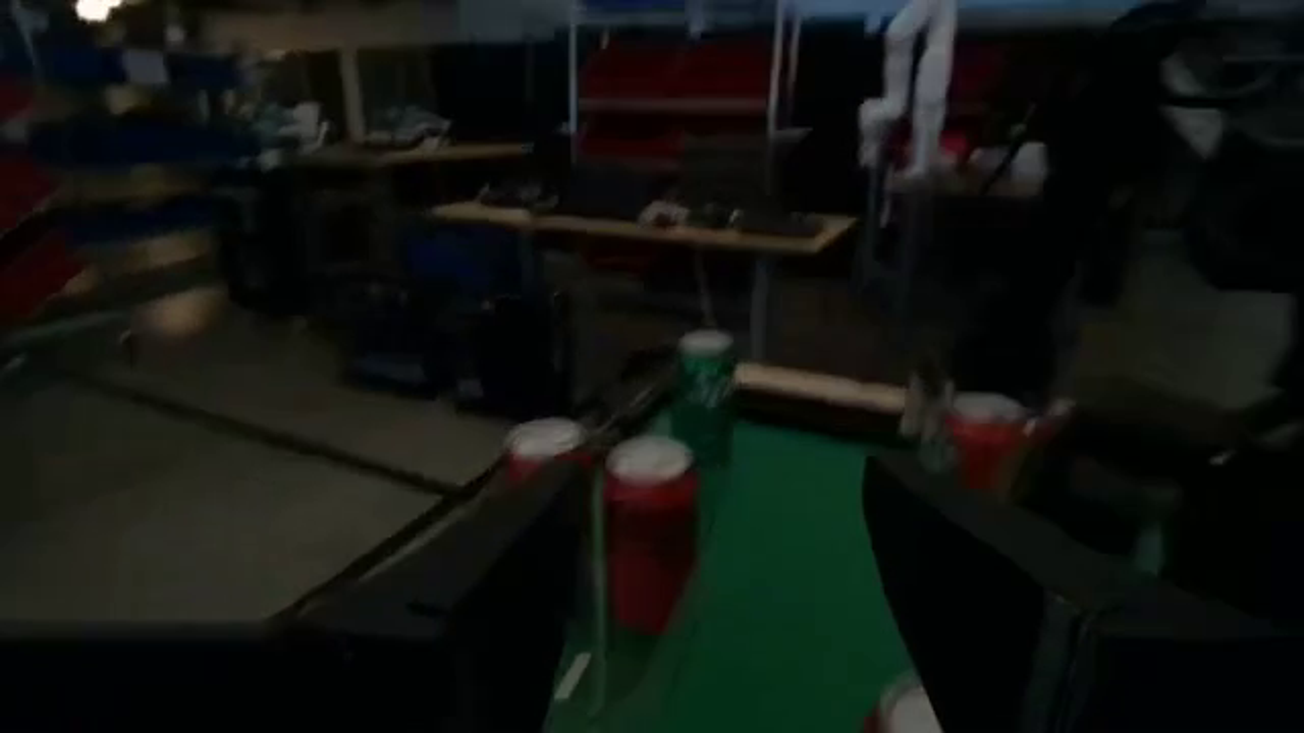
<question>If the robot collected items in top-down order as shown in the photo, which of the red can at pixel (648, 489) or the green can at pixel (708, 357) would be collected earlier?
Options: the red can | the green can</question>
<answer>the green can</answer>
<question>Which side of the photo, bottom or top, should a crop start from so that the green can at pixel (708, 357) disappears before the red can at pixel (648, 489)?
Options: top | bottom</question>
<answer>top</answer>
